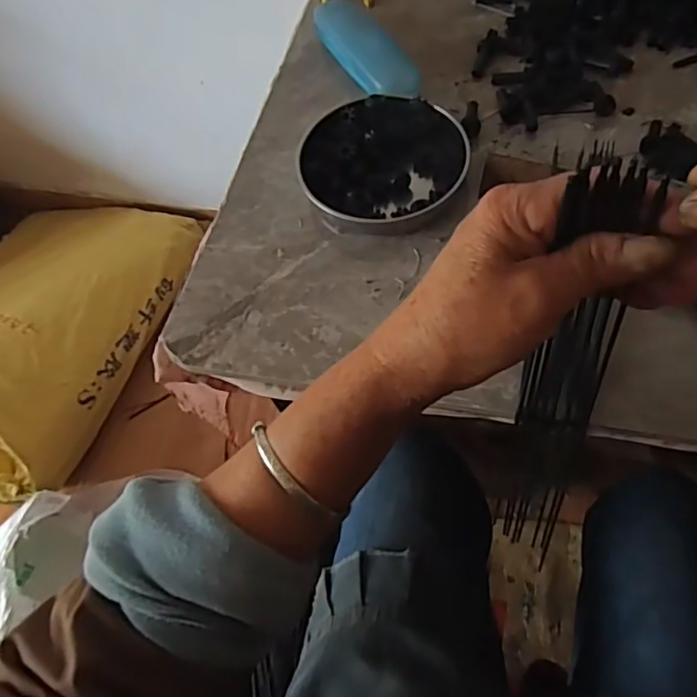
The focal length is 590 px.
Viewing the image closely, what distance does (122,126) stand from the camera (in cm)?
137.2

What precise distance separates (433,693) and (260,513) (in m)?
0.313

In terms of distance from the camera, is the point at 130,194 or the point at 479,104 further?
the point at 130,194

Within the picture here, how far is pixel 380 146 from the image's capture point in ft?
1.627

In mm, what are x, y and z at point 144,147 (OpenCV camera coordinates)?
(-449, -460, 1393)

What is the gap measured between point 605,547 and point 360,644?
0.252 meters

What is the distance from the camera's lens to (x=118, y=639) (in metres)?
0.252

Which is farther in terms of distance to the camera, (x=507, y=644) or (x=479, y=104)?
(x=507, y=644)

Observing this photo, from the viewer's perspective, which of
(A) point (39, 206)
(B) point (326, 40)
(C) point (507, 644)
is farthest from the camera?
(A) point (39, 206)

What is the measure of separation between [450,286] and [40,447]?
1141 millimetres

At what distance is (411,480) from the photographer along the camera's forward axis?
56.1 cm

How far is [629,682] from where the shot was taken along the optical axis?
1.585 feet

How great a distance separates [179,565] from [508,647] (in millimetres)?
956

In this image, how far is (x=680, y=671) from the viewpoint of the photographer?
18.37 inches

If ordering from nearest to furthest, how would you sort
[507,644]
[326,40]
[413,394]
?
[413,394], [326,40], [507,644]

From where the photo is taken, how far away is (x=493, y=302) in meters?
0.221

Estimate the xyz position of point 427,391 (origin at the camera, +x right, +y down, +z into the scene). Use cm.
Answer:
(3.4, 1.7, 24.0)

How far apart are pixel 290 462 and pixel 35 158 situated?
4.826 feet

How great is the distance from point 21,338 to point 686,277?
1.232 m

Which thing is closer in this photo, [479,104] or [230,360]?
[230,360]

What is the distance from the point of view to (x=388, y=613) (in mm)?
505

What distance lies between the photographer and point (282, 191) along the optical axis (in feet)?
1.697

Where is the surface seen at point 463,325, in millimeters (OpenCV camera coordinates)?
(46, -10, 225)
